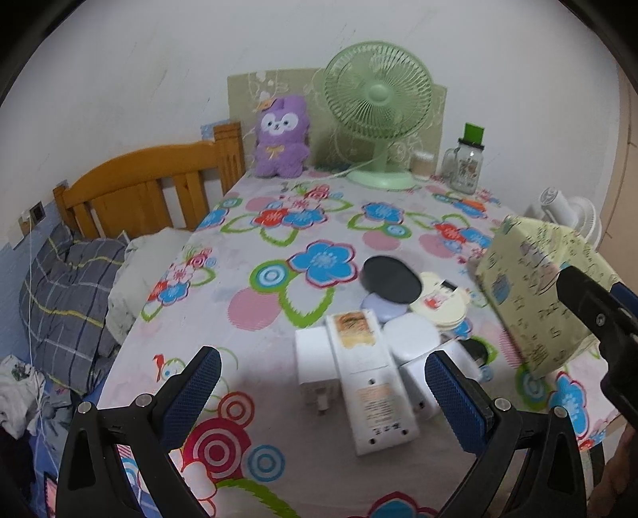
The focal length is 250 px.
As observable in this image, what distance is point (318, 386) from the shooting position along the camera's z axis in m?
0.15

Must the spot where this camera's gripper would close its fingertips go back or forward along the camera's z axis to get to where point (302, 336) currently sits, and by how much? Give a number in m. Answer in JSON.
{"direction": "forward", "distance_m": 0.056}

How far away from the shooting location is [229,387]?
0.575 feet

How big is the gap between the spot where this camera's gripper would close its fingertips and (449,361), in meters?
0.07

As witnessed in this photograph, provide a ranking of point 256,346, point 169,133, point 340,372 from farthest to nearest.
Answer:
point 169,133, point 256,346, point 340,372

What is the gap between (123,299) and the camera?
35.0cm

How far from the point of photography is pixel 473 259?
0.31 m

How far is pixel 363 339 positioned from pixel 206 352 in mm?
129

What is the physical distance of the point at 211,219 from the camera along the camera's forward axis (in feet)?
1.28

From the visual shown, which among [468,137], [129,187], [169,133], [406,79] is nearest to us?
[406,79]

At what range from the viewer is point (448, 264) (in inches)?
11.79

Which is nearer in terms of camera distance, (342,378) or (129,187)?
(342,378)

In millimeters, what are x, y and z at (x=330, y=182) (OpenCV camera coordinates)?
(20, -218, 526)

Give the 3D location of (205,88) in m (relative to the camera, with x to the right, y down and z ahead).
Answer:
(-0.320, -0.521, 0.464)

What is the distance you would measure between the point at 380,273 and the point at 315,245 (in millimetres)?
106

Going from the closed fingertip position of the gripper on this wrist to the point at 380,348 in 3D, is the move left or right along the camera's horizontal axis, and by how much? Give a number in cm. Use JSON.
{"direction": "right", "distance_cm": 4.6}

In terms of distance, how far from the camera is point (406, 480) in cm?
11.8

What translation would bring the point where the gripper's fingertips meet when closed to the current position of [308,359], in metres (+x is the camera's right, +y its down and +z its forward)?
(-0.009, 0.022, 0.036)

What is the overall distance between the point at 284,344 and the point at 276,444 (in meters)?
0.09

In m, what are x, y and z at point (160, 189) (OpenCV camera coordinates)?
(-0.525, -0.289, 0.638)

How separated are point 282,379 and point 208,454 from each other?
8.8 cm

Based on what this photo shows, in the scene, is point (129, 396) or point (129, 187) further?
point (129, 187)

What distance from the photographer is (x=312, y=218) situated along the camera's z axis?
38.8cm

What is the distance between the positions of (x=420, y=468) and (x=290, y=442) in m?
0.10

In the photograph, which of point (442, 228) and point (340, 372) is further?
point (442, 228)

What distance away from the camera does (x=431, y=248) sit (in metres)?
0.33
